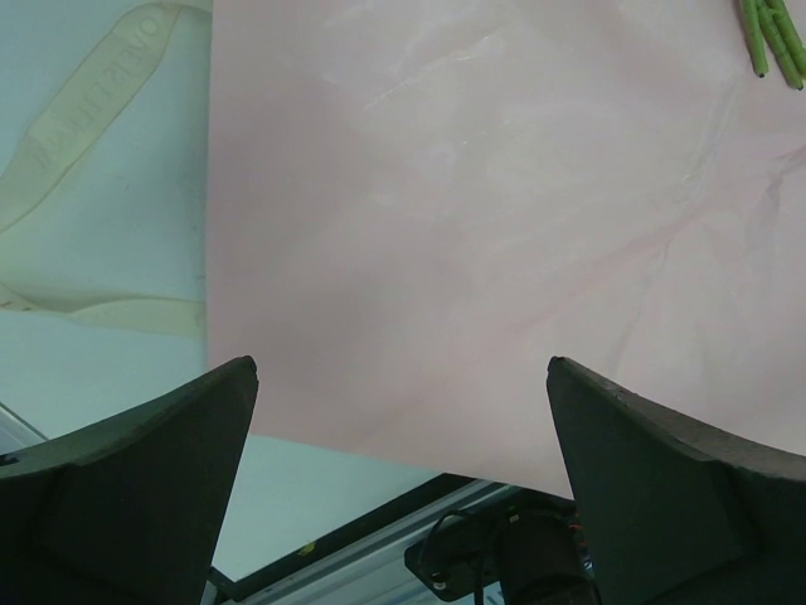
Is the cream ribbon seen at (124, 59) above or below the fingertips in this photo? above
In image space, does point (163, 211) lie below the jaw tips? no
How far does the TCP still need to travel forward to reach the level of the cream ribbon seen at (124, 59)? 16.5 cm
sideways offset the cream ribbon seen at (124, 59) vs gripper left: 13.7 cm
